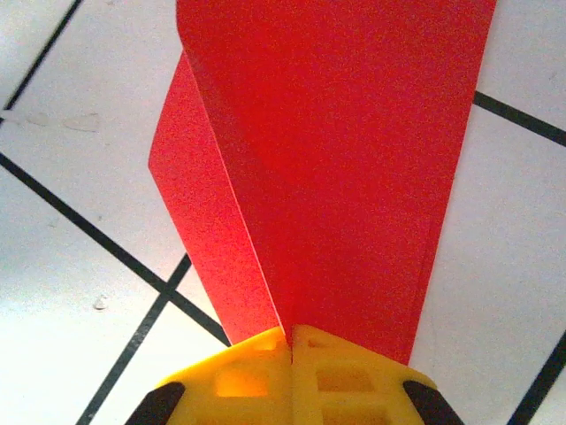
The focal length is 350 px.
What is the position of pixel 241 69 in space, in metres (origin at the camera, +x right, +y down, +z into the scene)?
(-0.014, -0.049, 0.116)

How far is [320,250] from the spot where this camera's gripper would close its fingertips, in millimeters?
28

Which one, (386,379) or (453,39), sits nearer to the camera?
(386,379)

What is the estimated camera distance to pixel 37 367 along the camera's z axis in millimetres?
119

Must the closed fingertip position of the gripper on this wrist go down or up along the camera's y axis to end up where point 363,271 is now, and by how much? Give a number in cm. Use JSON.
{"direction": "up", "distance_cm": 1.9}

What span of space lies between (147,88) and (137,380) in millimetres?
100

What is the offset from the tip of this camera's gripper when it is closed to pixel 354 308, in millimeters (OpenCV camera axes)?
(18, -9, 4)

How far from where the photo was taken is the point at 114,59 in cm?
13.0

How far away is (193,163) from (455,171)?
0.262 feet

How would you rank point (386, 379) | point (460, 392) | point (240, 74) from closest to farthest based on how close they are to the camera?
point (386, 379), point (460, 392), point (240, 74)

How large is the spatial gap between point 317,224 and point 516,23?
0.273 feet

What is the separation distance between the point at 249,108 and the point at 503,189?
79 millimetres

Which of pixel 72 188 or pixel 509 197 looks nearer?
pixel 509 197

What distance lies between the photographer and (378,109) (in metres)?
0.104

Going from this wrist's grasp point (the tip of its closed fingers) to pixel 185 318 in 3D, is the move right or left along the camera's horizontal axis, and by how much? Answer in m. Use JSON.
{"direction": "left", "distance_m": 0.033}

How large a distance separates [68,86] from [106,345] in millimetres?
97

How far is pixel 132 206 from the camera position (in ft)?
0.393

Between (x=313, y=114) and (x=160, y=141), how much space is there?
2.10 inches

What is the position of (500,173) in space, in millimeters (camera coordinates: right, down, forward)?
(61, -12, 97)

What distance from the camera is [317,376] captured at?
68mm

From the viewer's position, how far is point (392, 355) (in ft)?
0.311

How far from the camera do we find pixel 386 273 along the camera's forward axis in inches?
3.83

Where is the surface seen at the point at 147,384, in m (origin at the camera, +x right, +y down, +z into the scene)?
(-0.043, 0.053, 0.110)

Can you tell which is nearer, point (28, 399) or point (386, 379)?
point (386, 379)

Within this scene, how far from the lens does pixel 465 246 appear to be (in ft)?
0.317

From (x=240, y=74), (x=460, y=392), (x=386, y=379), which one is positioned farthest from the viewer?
(x=240, y=74)

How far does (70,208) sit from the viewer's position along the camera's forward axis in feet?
0.410
